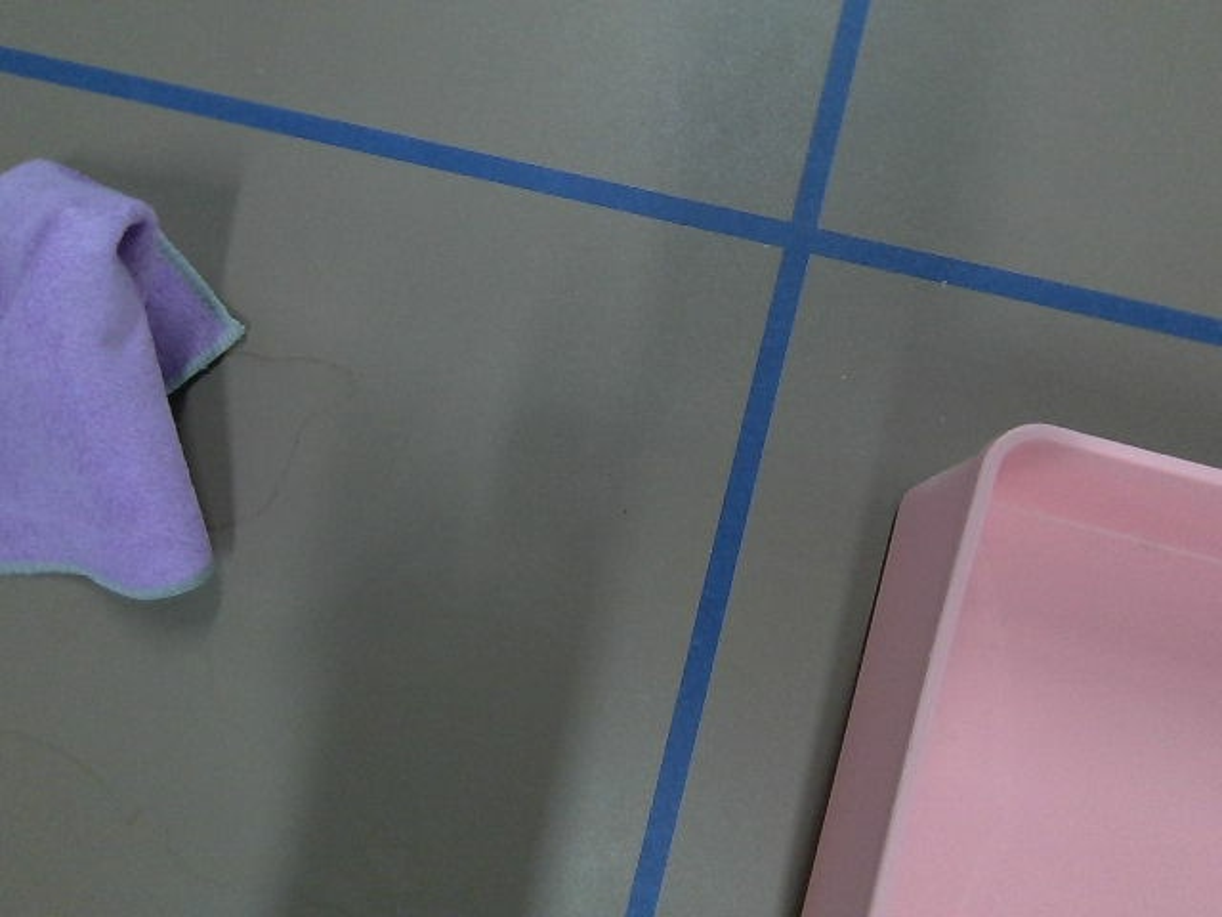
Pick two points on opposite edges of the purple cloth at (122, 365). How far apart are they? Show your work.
Real size ≈ 13.6 cm
Endpoints: (122, 193), (122, 595)
Size in the image = 595 − 193 = 402 px
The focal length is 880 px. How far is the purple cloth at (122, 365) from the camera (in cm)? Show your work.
Distance from the camera = focal length × real size ÷ size in the image = 880 × 13.6 ÷ 402 = 29.8 cm
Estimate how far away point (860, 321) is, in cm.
33.3
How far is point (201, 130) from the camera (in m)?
0.347
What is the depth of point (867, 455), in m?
0.329
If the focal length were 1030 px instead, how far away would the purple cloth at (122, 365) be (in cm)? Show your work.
Distance from the camera = focal length × real size ÷ size in the image = 1030 × 13.6 ÷ 402 = 34.8 cm
